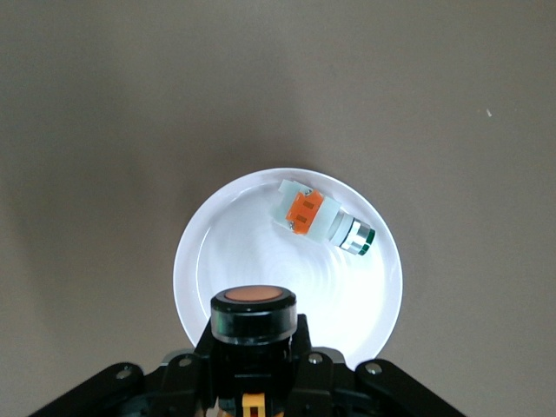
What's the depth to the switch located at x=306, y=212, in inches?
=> about 10.1 inches
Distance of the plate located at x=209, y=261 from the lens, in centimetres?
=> about 28.8 centimetres
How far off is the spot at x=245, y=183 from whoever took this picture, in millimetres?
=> about 275 millimetres
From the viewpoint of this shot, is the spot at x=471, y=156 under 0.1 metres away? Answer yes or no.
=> no
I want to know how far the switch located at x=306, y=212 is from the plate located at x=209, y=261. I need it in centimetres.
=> about 9.6 centimetres
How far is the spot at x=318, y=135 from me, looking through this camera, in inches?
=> about 11.1 inches
